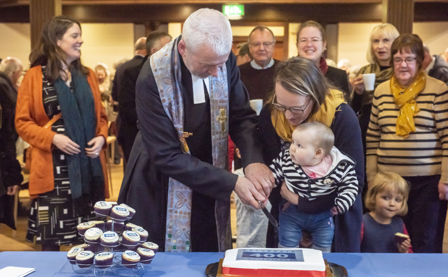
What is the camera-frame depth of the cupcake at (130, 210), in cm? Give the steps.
Opposite edges: (120, 203), (128, 220)
True size parallel to the image plane ≈ 5.9 cm
Apparent size = sqrt((128 - 120)^2 + (220 - 203)^2) = 19 px
Focal length ≈ 460 px
Depth = focal length * true size / apparent size = 460 * 5.9 / 19 = 142.8 cm
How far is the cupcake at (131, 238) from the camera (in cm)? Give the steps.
Opposite edges: (122, 239), (140, 239)
True size parallel to the image plane ≈ 5.5 cm
Apparent size = 140 - 122 = 18 px
Depth = focal length * true size / apparent size = 460 * 5.5 / 18 = 140.6 cm
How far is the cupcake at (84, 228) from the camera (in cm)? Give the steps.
Opposite edges: (79, 235), (93, 223)
True size parallel to the image plane ≈ 5.9 cm
Apparent size = sqrt((93 - 79)^2 + (235 - 223)^2) = 18 px
Depth = focal length * true size / apparent size = 460 * 5.9 / 18 = 150.8 cm
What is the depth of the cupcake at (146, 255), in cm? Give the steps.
Opposite edges: (136, 251), (154, 251)
True size parallel to the image plane ≈ 5.4 cm
Apparent size = 154 - 136 = 18 px
Depth = focal length * true size / apparent size = 460 * 5.4 / 18 = 138.0 cm
